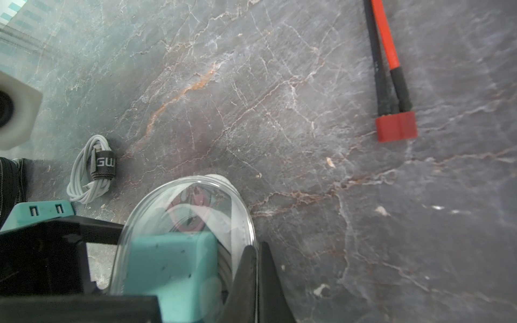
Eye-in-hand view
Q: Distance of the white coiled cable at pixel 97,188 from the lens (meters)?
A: approx. 0.164m
